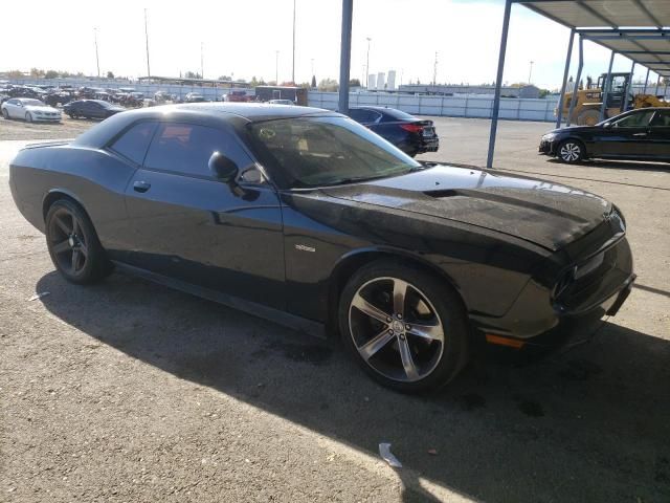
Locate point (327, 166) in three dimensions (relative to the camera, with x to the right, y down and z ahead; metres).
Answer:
(-0.05, -0.57, 3.50)

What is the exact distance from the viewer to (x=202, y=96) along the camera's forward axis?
54219 millimetres

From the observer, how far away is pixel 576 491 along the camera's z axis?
85.9 inches

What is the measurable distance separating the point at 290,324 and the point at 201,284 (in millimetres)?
804

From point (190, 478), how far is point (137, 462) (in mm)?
283

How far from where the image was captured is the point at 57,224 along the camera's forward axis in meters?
4.53

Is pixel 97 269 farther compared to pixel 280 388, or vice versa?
pixel 97 269

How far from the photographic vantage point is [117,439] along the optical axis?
8.22 ft

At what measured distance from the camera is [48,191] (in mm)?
4465

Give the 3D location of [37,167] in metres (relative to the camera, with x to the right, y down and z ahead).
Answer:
(-2.59, -0.73, 4.55)

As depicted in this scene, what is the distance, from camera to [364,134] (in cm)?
420

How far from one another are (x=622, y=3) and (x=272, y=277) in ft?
42.0

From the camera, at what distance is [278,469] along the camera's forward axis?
2.31 m

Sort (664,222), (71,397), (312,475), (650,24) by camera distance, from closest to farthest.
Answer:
(312,475), (71,397), (664,222), (650,24)

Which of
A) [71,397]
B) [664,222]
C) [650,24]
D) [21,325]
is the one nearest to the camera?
[71,397]

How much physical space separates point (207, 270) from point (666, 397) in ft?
9.34

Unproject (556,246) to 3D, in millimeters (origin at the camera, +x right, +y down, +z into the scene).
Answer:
(1049, -22, 2484)

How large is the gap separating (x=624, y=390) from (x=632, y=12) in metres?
13.4

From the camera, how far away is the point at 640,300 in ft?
14.1

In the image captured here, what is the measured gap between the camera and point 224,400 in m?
2.84

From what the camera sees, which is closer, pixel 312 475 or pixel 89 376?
pixel 312 475

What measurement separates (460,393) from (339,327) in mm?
772

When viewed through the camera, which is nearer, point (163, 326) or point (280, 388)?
point (280, 388)
